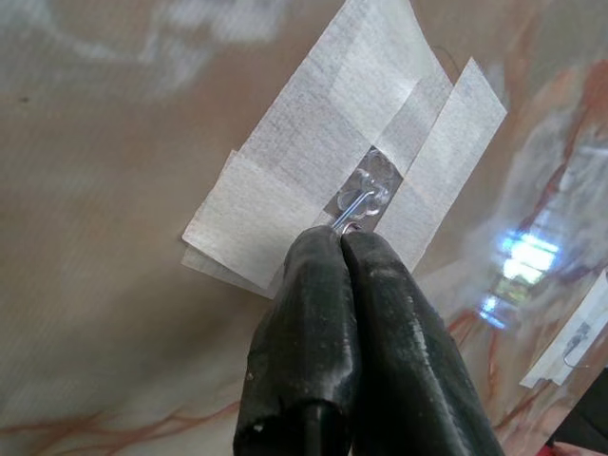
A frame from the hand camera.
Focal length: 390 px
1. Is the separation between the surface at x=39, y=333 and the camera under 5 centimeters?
Nope.
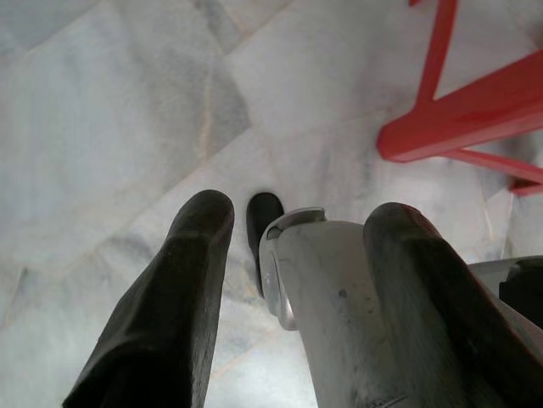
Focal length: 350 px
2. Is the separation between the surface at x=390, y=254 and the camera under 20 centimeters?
Yep.
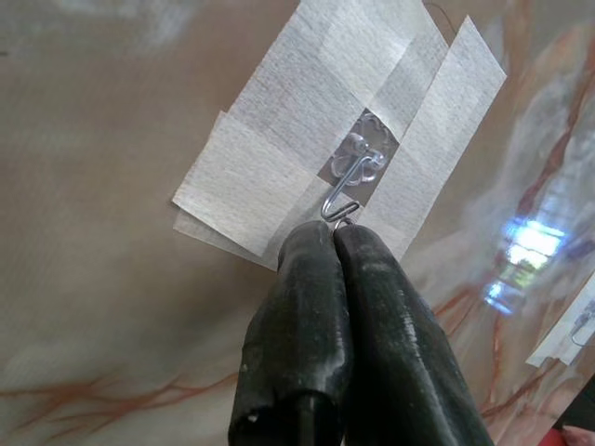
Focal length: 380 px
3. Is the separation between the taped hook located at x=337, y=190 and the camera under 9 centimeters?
Nope.
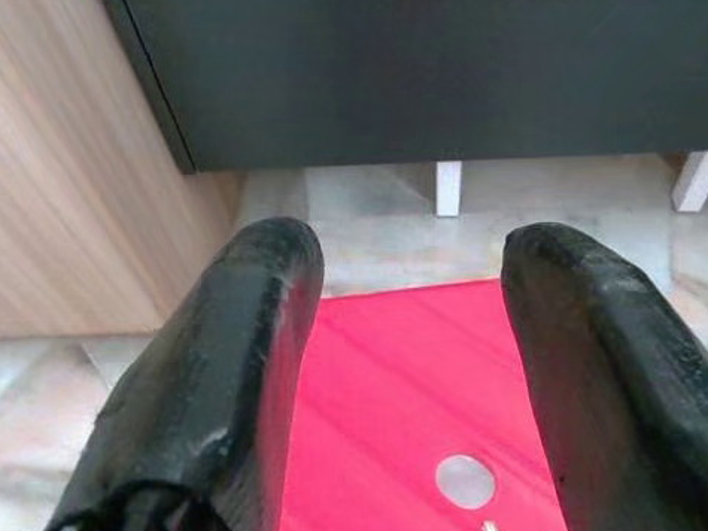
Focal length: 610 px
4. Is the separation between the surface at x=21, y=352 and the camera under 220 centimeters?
Yep.
